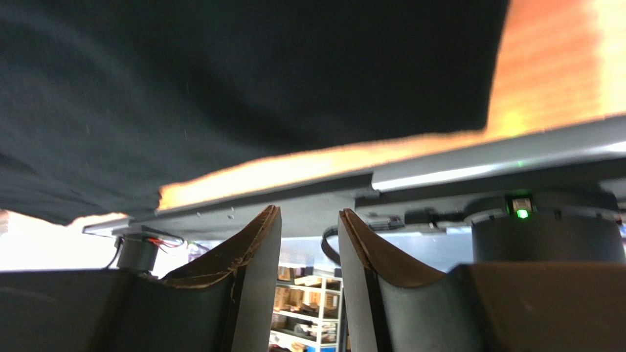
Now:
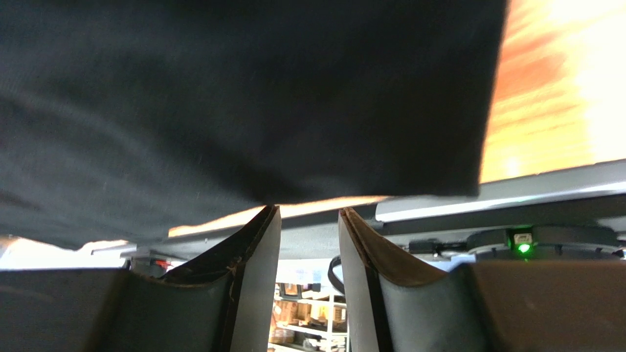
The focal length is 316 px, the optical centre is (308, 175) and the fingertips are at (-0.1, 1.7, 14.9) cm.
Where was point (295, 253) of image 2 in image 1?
[289, 229]
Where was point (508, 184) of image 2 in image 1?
[509, 144]
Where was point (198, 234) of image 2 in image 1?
[190, 208]
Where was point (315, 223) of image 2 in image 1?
[310, 193]
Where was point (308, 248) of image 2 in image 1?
[302, 223]
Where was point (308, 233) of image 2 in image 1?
[303, 205]
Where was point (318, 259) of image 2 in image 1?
[312, 238]
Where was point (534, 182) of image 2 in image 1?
[536, 143]
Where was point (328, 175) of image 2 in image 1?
[325, 116]
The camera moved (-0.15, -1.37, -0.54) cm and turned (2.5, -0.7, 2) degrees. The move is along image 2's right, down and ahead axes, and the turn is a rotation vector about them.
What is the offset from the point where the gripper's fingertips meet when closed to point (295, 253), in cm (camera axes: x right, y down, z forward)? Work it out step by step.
Same point in image 1: (289, 229)
Lens distortion: small
Without the rotation = (289, 229) rotated by (-2.5, 0.7, -2) degrees = (295, 244)
Shift in y = 244 - 253 = -9 px, too small to triangulate
Depth by eye ~ 34.1 cm
Right of the camera = (x - centre x) * depth / focal length = (295 - 308) * 34.1 / 316 = -1.4 cm
Down from the camera = (y - centre y) * depth / focal length = (253 - 175) * 34.1 / 316 = 8.4 cm
Offset = (right, down, depth) - fingertips = (-1.4, 8.4, 34.1) - (-0.1, 1.7, 14.9) = (-1.3, 6.7, 19.2) cm
Between the fingers? no
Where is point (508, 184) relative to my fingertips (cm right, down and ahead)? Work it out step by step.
Same point in image 1: (509, 144)
Lens distortion: small
Without the rotation = (509, 144) rotated by (-2.5, 0.7, -2) degrees = (513, 151)
Shift in y = 151 - 184 = -33 px
Pixels from centre = 151 - 175 = -24 px
Depth = (focal length * move down - pixels from centre * move ahead) / shift = (316 * (-1.37) - (-24) * (-0.54)) / (-33) = (-432.92 - 12.96) / (-33) = -445.88 / (-33) = 13.5 cm
Right of the camera = (x - centre x) * depth / focal length = (508 - 308) * 13.5 / 316 = 8.5 cm
Down from the camera = (y - centre y) * depth / focal length = (184 - 175) * 13.5 / 316 = 0.4 cm
Offset = (right, down, depth) - fingertips = (8.5, 0.4, 13.5) - (-0.1, 1.7, 14.9) = (8.6, -1.3, -1.4) cm
Between the fingers? no
